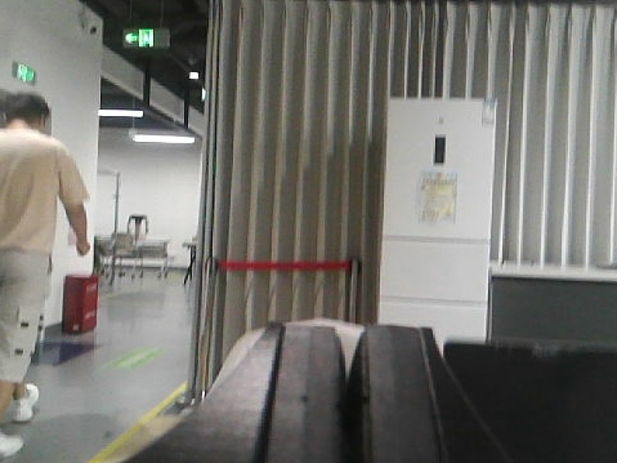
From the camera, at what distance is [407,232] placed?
352.5 centimetres

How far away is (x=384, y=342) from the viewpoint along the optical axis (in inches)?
4.10

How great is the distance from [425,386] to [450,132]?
352.0 cm

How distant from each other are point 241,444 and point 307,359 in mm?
23

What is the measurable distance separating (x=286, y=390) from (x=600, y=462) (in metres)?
0.897

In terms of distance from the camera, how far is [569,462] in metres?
0.847

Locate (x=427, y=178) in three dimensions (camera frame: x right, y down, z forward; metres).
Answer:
(0.664, -0.296, 3.501)

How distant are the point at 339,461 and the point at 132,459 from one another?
2.5cm

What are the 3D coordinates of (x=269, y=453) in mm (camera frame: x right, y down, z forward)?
(-5, 28, 80)

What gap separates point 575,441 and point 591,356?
4.62 inches

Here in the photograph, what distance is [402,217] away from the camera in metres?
3.529

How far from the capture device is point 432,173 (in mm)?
3495

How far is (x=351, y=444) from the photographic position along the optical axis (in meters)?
0.082

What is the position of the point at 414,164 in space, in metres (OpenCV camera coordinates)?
(0.593, -0.377, 3.513)

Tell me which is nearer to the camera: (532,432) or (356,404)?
(356,404)

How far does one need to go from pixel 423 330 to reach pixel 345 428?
0.091ft

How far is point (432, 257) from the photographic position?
3.530 m

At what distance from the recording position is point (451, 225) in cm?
348.2

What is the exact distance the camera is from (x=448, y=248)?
3.513 m
